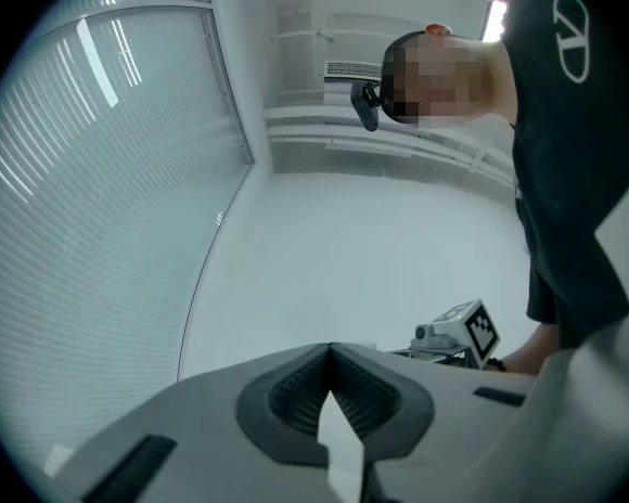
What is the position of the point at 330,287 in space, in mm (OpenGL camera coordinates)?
(83, -195, -855)

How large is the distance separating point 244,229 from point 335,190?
2.373ft

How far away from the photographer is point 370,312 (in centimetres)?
77.5

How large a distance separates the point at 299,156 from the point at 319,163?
0.230m

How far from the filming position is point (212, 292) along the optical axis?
75.2 centimetres

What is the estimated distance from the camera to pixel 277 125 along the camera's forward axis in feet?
3.510

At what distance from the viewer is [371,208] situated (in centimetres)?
111.0

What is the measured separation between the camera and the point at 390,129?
3.693ft

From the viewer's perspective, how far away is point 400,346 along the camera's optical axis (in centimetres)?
67.7

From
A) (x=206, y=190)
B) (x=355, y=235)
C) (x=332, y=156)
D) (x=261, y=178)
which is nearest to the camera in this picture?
(x=206, y=190)

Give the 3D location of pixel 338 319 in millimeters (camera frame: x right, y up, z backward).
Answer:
(121, -341, -772)

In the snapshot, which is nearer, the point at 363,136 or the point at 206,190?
the point at 206,190

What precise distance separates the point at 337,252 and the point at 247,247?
56.7cm

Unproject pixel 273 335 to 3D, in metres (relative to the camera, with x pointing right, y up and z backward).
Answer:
(-0.209, -0.421, -0.754)

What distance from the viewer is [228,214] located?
2.841ft

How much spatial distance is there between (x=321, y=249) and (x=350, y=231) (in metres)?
0.230

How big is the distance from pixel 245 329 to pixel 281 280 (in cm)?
32.6

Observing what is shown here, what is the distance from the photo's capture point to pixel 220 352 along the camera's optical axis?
28.46 inches

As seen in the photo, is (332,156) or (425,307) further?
(332,156)

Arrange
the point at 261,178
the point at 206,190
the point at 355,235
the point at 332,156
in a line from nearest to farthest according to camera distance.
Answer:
the point at 206,190 < the point at 355,235 < the point at 261,178 < the point at 332,156

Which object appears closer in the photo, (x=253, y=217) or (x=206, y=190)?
(x=206, y=190)

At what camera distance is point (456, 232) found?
3.243 feet

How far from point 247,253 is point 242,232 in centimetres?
14.3
